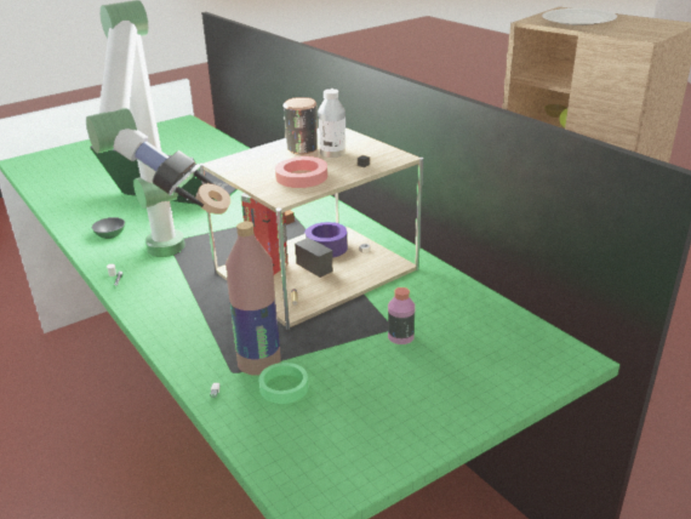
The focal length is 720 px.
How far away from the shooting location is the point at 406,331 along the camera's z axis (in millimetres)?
1485

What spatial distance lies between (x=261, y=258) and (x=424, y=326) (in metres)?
0.427

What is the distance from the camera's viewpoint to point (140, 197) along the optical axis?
1786 mm

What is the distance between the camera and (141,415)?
239.3 cm

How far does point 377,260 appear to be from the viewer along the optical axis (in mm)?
1781

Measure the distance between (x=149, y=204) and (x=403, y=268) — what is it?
2.100ft

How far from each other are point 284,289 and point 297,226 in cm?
49.6

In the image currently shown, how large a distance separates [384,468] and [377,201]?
1.070 m

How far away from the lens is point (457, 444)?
4.098 ft

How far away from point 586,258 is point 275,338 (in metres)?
0.679

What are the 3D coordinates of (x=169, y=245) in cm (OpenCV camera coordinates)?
(-45.0, -3.6, 182.7)

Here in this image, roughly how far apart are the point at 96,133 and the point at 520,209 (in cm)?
93.6

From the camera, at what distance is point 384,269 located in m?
1.740

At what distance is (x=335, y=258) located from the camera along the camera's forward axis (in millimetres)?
1791

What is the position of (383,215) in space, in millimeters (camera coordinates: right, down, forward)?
(111, -129, 2134)

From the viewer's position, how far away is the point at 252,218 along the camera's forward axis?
1.671m

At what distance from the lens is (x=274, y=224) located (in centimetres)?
167.8

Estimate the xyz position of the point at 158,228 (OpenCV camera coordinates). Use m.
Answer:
(-0.475, -0.079, 1.820)
